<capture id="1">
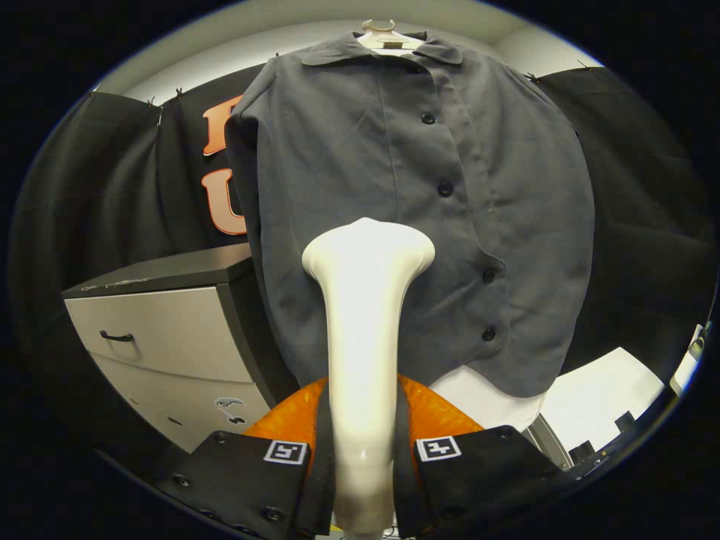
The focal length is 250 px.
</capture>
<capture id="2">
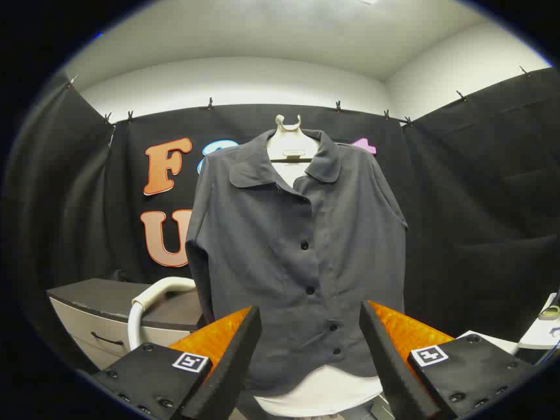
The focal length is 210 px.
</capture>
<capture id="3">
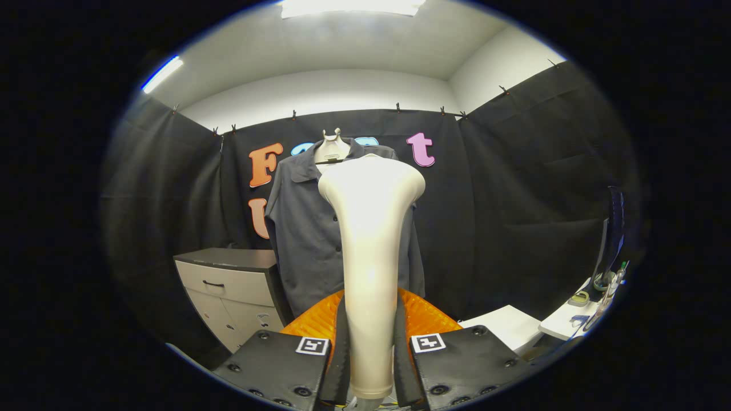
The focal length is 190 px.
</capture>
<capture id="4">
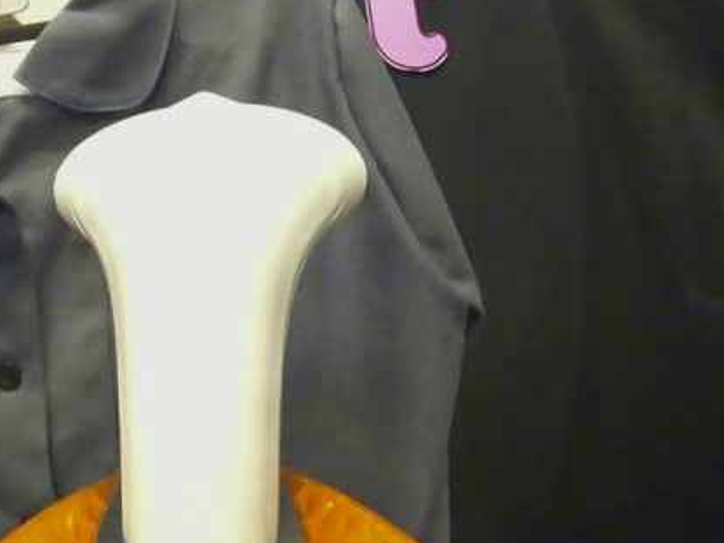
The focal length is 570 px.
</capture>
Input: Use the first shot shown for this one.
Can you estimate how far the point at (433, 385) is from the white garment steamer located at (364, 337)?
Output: ~0.19 m
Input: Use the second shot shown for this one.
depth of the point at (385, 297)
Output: 0.36 m from the camera.
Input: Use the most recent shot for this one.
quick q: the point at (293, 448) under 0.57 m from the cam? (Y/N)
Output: Y.
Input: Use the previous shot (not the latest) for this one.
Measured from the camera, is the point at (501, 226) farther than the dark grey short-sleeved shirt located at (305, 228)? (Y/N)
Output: Y.
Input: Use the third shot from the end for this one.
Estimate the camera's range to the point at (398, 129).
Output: The point at (398, 129) sits about 1.25 m away.
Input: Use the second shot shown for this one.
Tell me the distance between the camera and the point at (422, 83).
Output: It's about 1.42 m away.
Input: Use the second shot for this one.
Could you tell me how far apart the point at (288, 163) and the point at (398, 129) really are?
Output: 1.27 m or so.
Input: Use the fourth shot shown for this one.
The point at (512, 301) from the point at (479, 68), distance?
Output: Looks like 0.50 m.
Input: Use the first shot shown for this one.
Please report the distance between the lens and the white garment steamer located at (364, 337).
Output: The camera is 0.12 m from the white garment steamer located at (364, 337).
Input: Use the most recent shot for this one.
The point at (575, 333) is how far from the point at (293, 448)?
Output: Just about 0.96 m.
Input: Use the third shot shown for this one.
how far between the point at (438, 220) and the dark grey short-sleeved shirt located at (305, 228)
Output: Roughly 0.94 m in a straight line.
